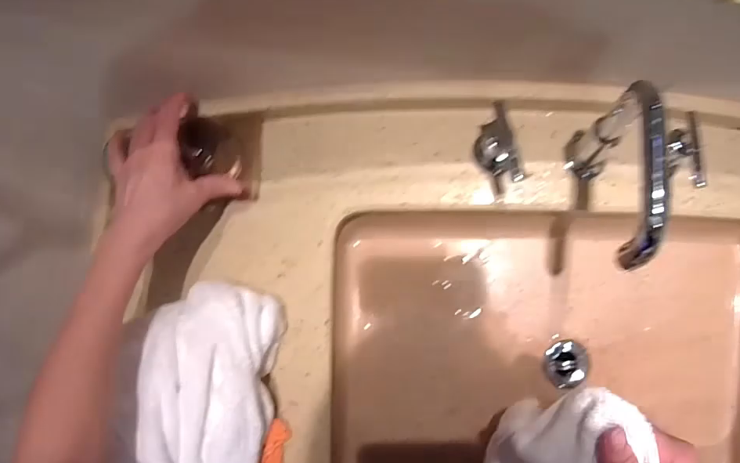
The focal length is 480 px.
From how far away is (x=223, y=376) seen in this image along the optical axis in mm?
416

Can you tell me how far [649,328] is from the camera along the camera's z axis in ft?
1.849

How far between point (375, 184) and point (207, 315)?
8.92 inches

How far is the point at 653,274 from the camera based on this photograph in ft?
1.868

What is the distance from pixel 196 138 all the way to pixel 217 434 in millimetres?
319

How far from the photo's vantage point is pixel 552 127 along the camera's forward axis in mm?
504

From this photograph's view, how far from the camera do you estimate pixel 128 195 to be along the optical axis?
404 mm

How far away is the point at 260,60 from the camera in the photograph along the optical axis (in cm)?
46.7

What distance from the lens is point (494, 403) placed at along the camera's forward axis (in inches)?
22.86

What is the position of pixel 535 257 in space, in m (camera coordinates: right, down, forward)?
(0.212, 0.031, 0.594)

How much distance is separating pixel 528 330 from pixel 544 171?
20.9 centimetres

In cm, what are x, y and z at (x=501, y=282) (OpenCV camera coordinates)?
(16.9, 6.3, 60.1)

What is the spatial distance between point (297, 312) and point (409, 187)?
18.4 centimetres

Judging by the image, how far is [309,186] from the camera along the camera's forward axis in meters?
0.545

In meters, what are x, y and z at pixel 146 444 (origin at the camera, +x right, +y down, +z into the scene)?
(-0.209, 0.194, 0.382)

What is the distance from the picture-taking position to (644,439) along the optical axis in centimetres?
26.2
